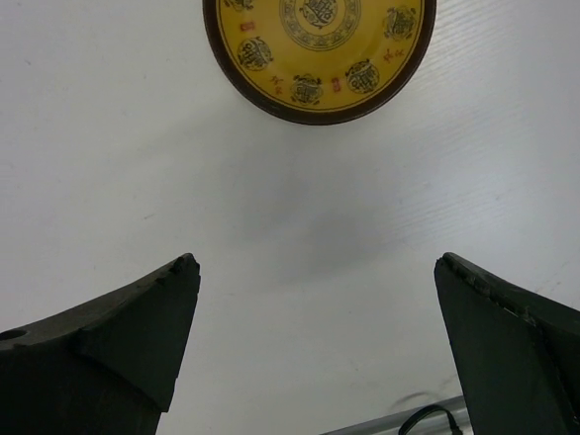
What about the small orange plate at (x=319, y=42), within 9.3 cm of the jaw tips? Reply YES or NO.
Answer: NO.
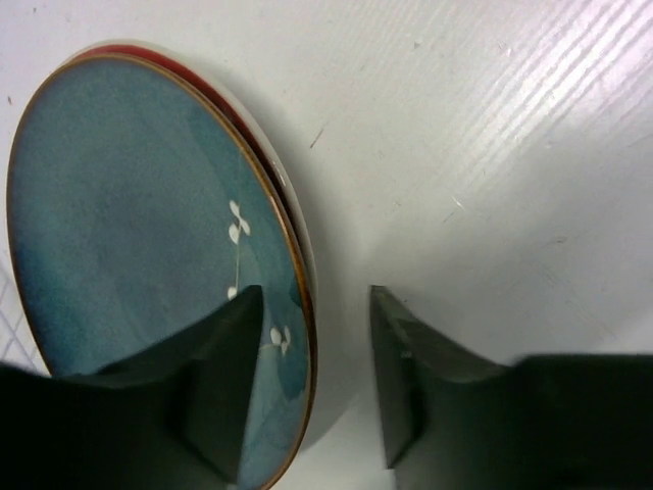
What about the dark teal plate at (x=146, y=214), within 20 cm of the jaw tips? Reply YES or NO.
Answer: YES.
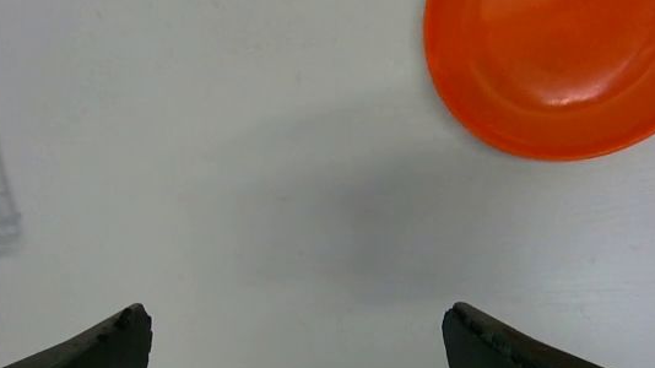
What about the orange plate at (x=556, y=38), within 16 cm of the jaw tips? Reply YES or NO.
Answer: NO.
